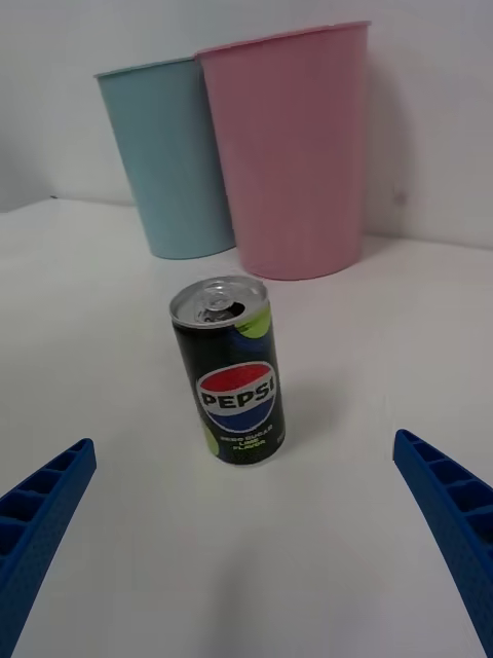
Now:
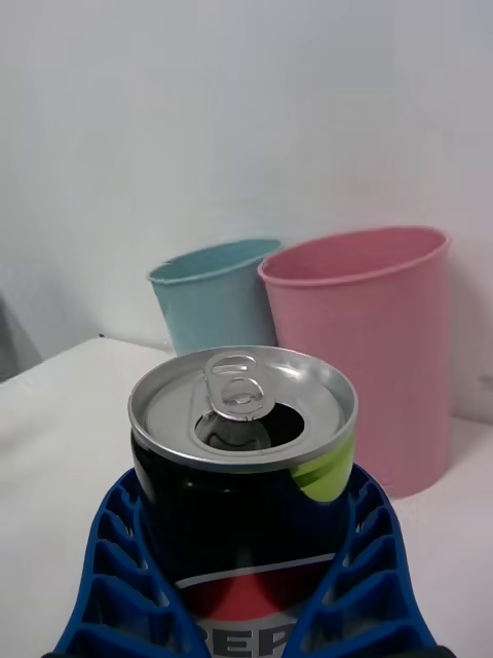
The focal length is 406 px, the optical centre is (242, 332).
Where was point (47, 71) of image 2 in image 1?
out of view
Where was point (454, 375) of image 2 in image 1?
[374, 193]
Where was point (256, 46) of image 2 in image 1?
out of view
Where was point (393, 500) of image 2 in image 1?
[307, 280]
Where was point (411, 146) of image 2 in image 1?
out of view
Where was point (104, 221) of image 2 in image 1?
[53, 56]
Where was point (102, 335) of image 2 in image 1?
[54, 197]
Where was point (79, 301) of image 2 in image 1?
[30, 160]
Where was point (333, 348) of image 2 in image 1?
[260, 118]
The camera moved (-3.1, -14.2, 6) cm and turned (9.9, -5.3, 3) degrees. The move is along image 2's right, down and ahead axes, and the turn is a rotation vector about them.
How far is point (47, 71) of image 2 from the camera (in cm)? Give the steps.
Match in image 1: out of view, so can't triangulate
Estimated depth: about 70.5 cm
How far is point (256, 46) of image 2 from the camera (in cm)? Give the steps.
Match in image 1: out of view, so can't triangulate
Estimated depth: about 43.0 cm
